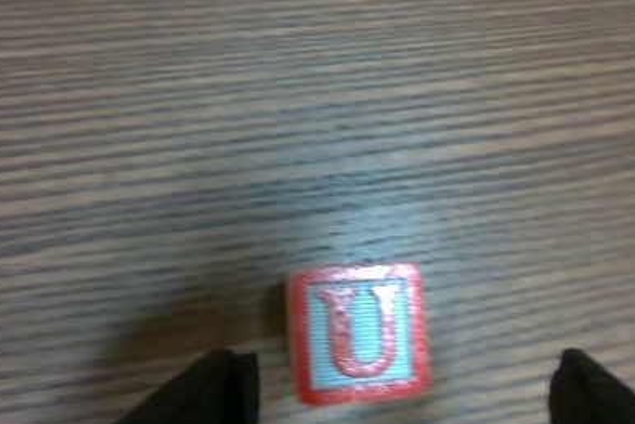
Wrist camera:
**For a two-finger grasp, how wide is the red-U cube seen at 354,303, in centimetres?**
Approximately 3.1 centimetres.

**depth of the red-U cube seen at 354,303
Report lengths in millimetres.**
Approximately 121 millimetres.

